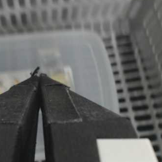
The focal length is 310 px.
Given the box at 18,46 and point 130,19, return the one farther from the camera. point 130,19
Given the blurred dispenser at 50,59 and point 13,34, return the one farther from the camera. point 13,34
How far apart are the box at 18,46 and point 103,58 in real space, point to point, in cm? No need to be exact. 11
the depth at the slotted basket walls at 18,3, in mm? 419
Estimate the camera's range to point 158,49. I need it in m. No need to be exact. 0.45
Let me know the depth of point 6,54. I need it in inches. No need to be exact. 15
